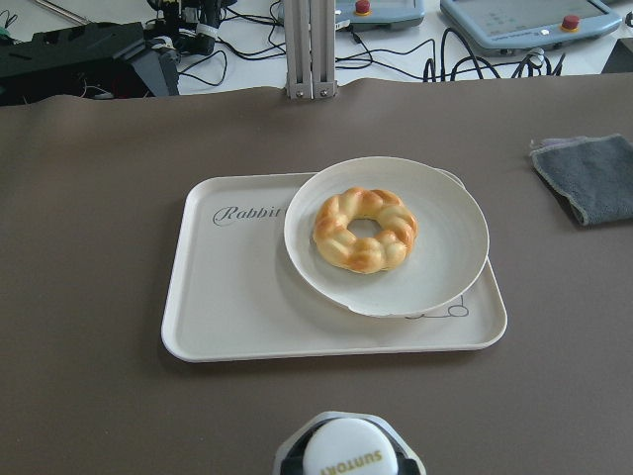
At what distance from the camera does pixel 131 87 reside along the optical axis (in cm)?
72.7

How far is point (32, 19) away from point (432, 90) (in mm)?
948

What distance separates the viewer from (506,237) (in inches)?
18.76

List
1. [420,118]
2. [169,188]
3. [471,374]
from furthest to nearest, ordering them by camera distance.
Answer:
1. [420,118]
2. [169,188]
3. [471,374]

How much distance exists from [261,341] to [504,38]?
0.772m

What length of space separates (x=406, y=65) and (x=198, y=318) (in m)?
0.656

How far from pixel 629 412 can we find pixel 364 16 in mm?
820

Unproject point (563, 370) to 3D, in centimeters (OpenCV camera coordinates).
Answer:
(20.8, 11.0, 38.8)

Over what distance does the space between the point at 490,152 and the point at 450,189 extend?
110 millimetres

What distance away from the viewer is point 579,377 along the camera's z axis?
38.4cm

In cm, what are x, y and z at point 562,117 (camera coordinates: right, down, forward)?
(31.9, -16.0, 59.8)

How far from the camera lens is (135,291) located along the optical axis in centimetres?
44.6

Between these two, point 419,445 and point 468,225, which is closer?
point 419,445

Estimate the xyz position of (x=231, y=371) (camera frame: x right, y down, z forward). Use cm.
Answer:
(-7.3, 11.3, 39.4)

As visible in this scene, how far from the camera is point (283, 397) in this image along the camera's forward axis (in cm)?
37.9

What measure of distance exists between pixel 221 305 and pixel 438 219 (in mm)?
240

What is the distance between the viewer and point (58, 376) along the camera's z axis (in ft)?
1.295

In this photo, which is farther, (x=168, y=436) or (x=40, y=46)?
(x=40, y=46)

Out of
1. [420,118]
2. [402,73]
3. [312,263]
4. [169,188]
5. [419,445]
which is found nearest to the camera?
[419,445]

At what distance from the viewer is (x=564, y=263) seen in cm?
45.6

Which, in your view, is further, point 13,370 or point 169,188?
point 169,188

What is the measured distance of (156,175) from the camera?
1.795ft

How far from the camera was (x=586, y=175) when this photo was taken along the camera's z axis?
520 mm
